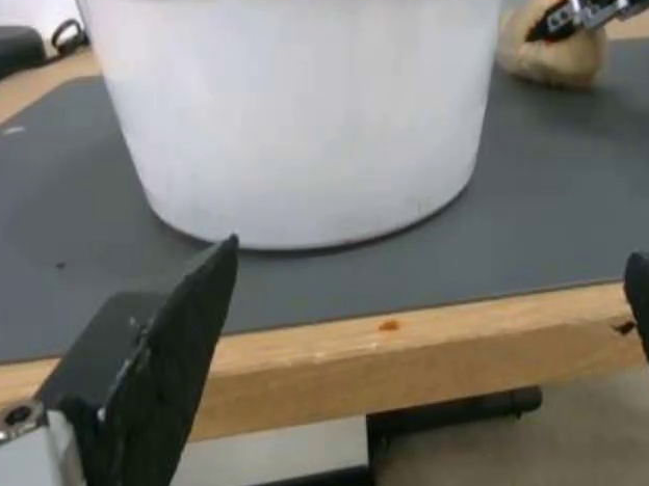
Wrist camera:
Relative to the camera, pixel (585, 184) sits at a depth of 10.8 inches.
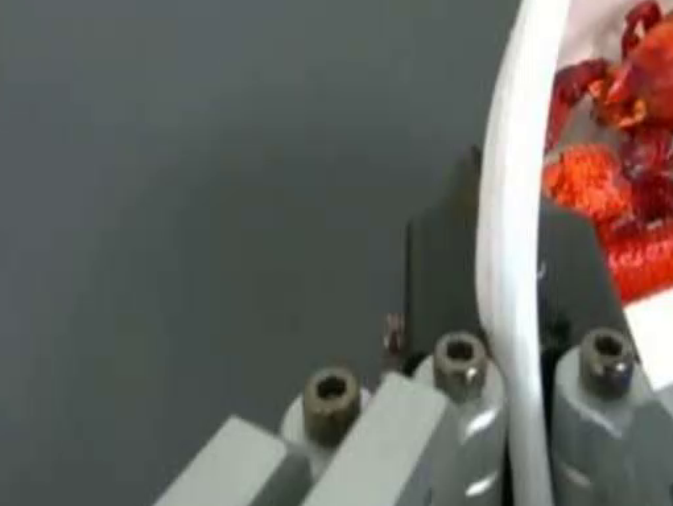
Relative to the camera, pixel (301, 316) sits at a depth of 11.8 inches.
